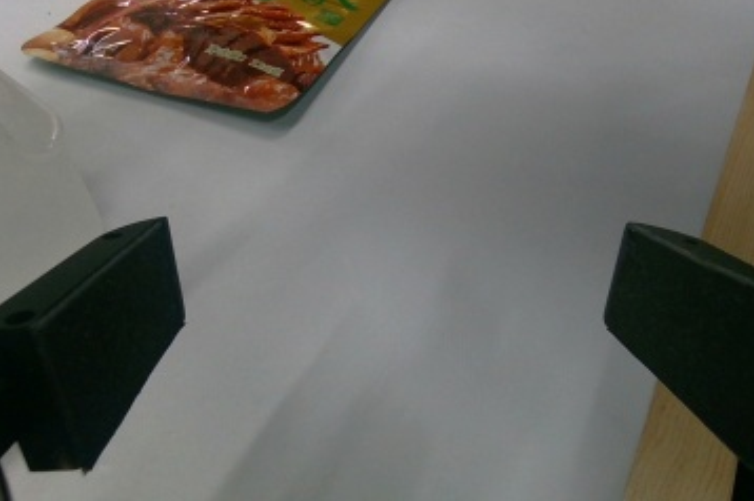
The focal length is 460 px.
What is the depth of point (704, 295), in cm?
7.3
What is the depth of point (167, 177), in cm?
19.7
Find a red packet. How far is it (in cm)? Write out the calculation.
Position in the image: (201, 49)
Opposite edges: (30, 54), (340, 54)
Size in the image = 340 - 30 = 310 px
Physical size ≈ 16.5 cm
Distance from the camera = focal length · physical size / size in the image = 460 · 16.5 / 310 = 24.5 cm
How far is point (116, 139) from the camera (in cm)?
21.2
